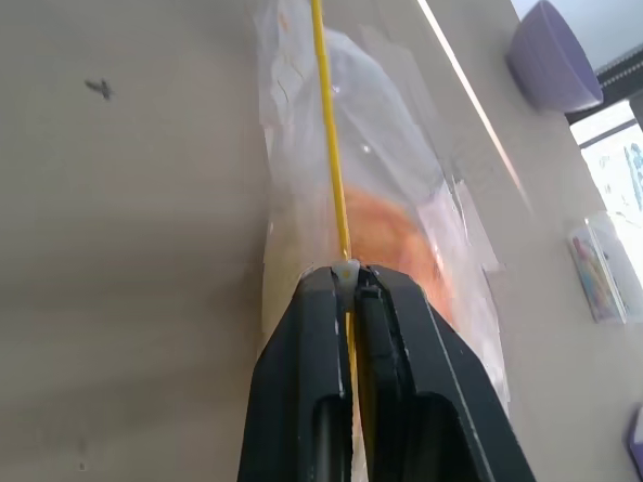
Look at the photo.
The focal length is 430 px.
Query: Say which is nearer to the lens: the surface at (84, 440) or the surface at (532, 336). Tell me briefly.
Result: The surface at (84, 440), I think.
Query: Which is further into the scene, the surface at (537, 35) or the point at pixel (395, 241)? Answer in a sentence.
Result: The surface at (537, 35), it's more distant.
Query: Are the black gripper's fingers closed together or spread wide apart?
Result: closed together
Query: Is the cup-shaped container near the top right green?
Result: No, it is purple.
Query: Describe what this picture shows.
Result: A black gripper holds a thin yellow strand above a clear plastic bag with something orange in it, on a greyish surface with a purple container and a clear box off to the side.
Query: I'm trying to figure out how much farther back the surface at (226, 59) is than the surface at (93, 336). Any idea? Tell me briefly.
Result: 77 mm.
